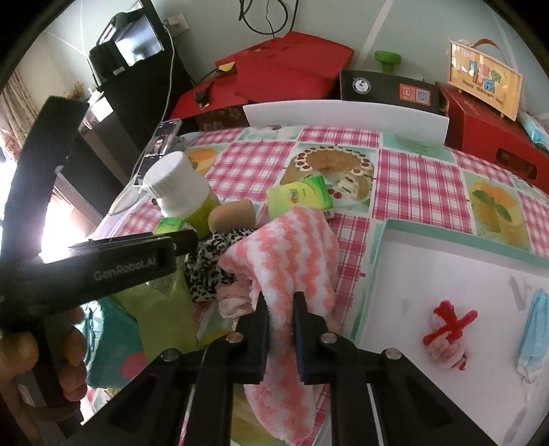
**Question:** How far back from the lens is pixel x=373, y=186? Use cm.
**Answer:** 22.0 cm

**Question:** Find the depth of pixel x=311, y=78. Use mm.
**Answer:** 287 mm

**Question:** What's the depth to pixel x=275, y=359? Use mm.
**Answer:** 94 mm

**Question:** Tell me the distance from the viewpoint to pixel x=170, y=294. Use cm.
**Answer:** 16.5 cm

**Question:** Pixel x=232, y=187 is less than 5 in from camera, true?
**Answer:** no

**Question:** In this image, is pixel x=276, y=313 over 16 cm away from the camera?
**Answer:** no

